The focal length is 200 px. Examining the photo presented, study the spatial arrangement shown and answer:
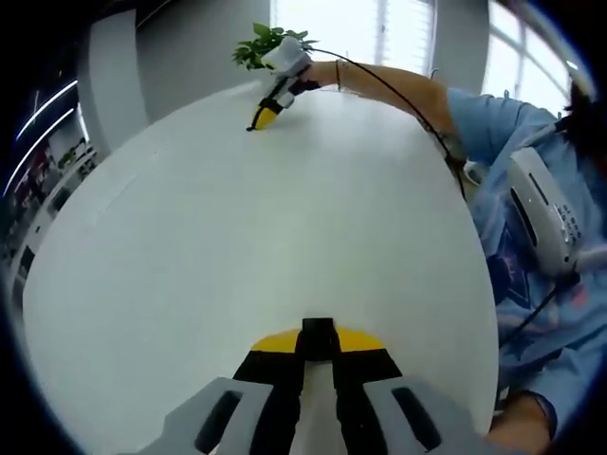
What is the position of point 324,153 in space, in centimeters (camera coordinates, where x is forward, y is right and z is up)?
(27.6, 1.9, 12.4)

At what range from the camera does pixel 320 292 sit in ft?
0.467

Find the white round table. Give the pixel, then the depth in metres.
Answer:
(285, 218), 0.189 metres

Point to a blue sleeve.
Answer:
(511, 123)

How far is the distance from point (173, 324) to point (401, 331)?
6.76 inches

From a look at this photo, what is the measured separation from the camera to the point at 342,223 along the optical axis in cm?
18.6

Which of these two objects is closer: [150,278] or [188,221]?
[150,278]

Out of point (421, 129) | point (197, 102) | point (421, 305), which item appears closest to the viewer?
point (421, 305)

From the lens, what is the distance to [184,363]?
0.330 feet

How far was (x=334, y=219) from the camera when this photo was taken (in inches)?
7.44

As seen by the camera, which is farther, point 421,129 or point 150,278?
point 421,129

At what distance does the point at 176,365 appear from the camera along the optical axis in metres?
0.098

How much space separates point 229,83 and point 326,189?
50.57 inches

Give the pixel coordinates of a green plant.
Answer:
(269, 40)

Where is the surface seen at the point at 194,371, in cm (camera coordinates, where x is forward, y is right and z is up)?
(9.9, -8.1, -9.2)

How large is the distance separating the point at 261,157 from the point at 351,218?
0.167m

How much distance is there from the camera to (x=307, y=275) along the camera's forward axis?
15.1 cm

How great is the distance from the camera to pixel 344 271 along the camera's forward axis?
0.153m

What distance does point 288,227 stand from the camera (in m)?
0.182

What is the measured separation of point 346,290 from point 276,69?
0.395m
